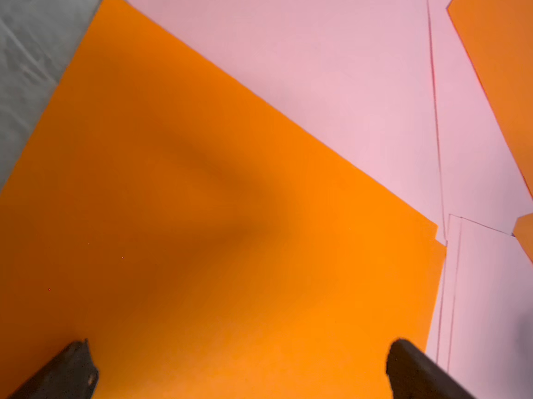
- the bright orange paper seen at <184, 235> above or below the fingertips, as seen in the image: above
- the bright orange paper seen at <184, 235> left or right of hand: left
